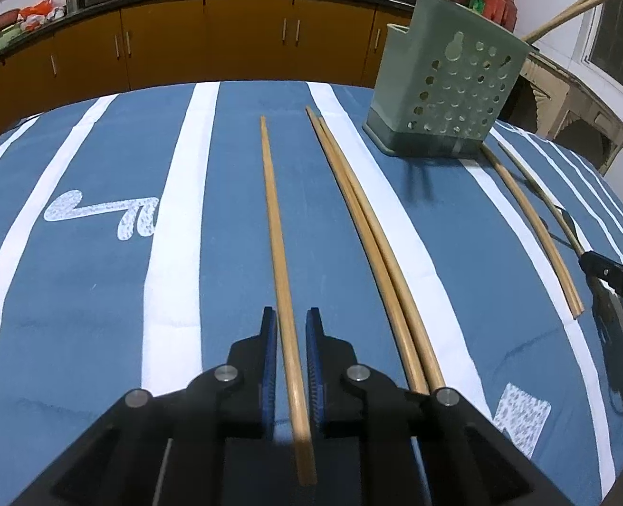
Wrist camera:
Q: Point to any kitchen cabinets, then give the depth in cm.
A: column 158, row 41, 90.7 cm
Q: Give the pixel coordinates of a chopstick.
A: column 277, row 241
Q: In terms of distance from the camera, does pixel column 521, row 281 exceed pixel column 364, row 62?
A: no
Q: Estimate the distance from the camera to pixel column 456, row 322. I need it in cm.
A: 14.7 cm
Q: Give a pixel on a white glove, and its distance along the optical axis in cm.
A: I can't answer that: there isn't a white glove in the photo.
Q: Which is the more faraway one, the green perforated utensil holder at column 445, row 84 or pixel column 428, row 123?
A: pixel column 428, row 123
